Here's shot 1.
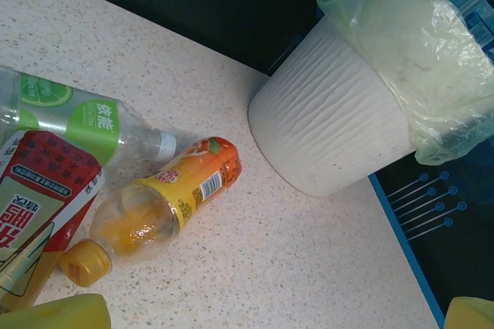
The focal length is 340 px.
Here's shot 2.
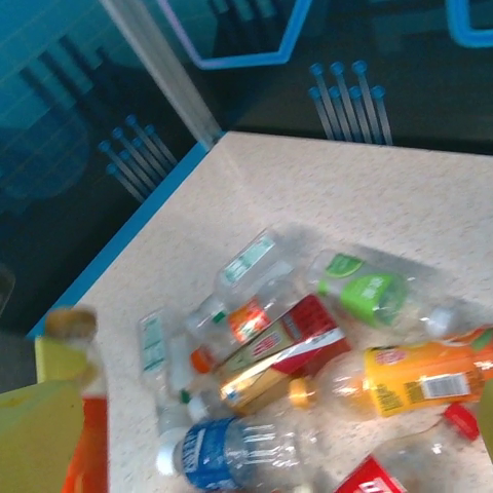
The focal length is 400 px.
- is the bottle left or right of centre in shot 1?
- Left.
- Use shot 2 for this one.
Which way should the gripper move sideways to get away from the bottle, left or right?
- Left.
